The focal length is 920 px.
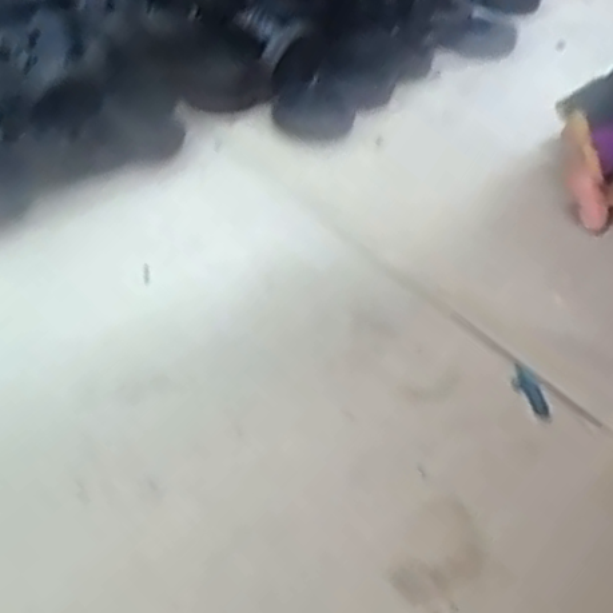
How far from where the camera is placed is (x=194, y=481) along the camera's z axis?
1.025 feet

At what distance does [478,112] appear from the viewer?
1.766 ft

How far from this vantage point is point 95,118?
0.44m

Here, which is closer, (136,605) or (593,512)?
(136,605)

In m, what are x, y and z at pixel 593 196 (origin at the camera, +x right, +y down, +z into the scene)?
(0.131, -0.051, 0.430)

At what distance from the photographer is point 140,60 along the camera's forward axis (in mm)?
474

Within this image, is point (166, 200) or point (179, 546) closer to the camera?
point (179, 546)

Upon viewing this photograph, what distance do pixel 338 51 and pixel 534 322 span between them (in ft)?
0.74

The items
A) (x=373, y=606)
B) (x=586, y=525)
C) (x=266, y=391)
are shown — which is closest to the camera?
(x=373, y=606)

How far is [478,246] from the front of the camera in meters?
0.44

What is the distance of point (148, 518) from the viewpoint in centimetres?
30.1

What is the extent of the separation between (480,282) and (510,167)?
0.10 m

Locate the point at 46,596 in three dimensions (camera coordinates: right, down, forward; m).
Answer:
(-0.078, 0.087, 0.278)

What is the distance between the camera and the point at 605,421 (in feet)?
1.13

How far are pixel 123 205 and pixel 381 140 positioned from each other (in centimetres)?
14.8

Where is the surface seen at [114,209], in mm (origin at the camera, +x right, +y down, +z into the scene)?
(-93, -47, 437)

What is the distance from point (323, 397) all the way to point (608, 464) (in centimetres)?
10.0

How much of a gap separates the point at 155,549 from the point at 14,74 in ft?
0.92

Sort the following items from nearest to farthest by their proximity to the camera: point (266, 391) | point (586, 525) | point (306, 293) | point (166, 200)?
point (586, 525) < point (266, 391) < point (306, 293) < point (166, 200)

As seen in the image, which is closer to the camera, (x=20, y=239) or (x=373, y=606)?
(x=373, y=606)

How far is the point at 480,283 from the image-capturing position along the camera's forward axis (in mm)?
412

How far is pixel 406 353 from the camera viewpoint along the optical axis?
0.37 metres

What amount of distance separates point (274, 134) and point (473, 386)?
19.8cm
